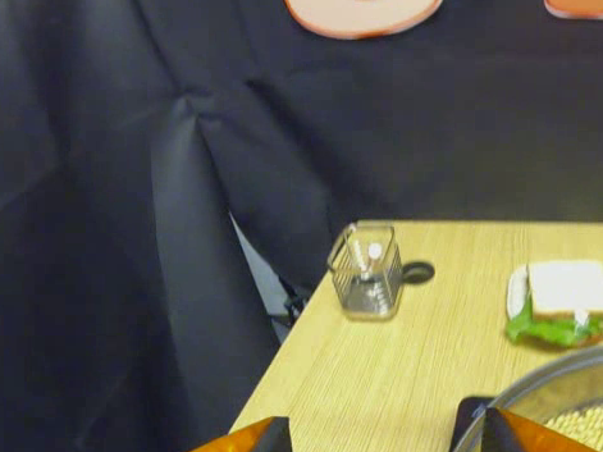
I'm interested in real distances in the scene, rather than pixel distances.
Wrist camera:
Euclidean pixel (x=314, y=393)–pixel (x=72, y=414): 0.450 m
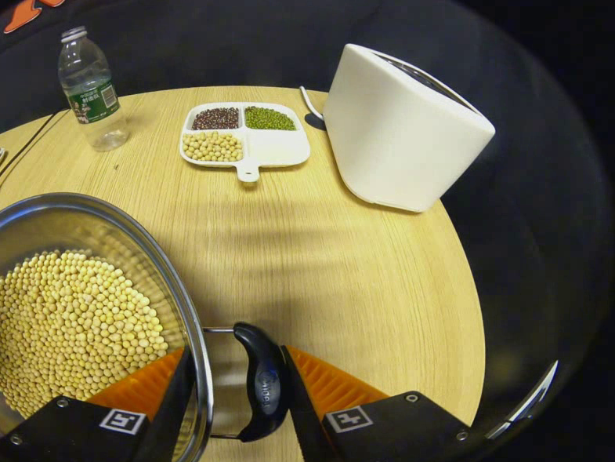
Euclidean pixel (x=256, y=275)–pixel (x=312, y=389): 0.134 m
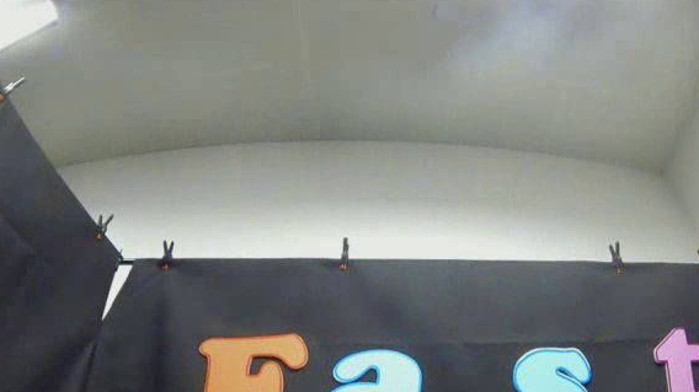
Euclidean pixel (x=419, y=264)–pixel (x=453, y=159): 0.973 m
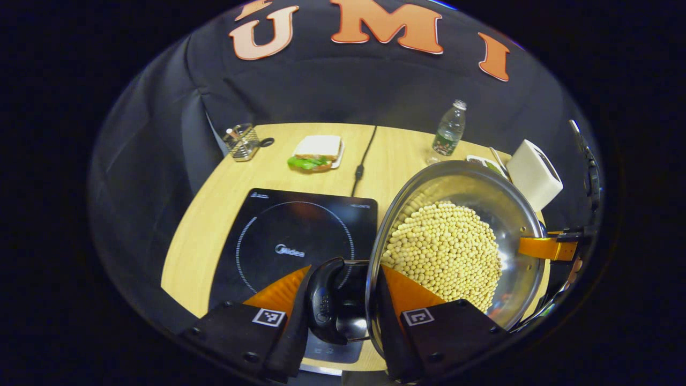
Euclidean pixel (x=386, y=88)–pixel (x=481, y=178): 0.451 m
